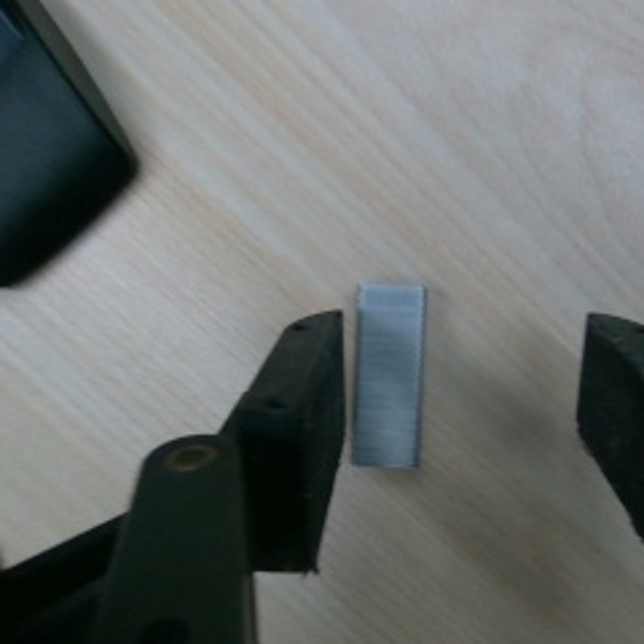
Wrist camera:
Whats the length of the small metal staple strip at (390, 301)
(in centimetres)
Best guess, 3.3 cm.
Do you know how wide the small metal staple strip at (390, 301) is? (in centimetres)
About 1.1 cm across.
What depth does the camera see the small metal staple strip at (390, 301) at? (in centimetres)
The depth is 9.6 cm.
